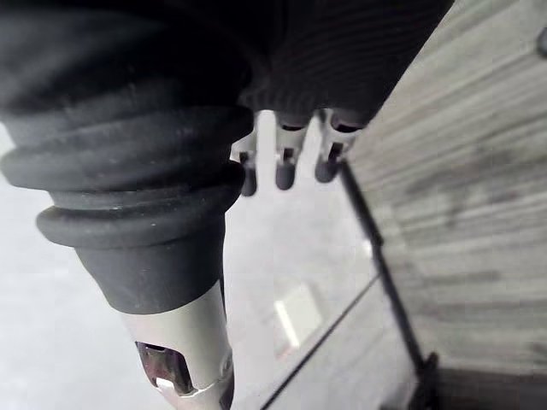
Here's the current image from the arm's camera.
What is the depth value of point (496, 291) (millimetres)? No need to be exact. As far as I can tell, point (496, 291) is 583 mm from the camera.
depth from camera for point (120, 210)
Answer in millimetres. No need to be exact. In camera coordinates, point (120, 210) has a depth of 55 mm.
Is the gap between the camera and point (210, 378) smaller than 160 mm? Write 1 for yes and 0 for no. 1
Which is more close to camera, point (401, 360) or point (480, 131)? Between point (401, 360) and point (480, 131), the one more in the foreground is point (480, 131).
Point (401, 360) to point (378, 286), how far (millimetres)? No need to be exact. Point (378, 286) lies at a distance from point (401, 360) of about 192 mm.
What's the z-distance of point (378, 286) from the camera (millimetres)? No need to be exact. The image puts point (378, 286) at a depth of 686 mm.
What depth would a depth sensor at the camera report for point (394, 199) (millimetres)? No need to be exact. Looking through the camera, point (394, 199) is about 669 mm away.
